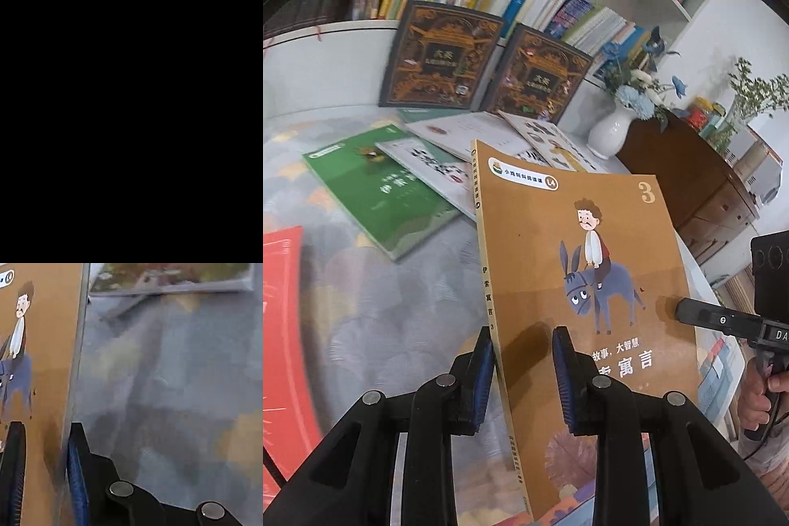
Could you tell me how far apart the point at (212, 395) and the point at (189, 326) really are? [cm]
6.5 centimeters
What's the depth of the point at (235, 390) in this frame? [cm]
19.7 centimeters
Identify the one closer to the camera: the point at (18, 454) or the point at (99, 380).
the point at (18, 454)
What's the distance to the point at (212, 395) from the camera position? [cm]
20.4 centimeters
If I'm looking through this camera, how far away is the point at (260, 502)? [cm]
15.8 centimeters
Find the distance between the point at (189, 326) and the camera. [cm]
23.8 centimeters
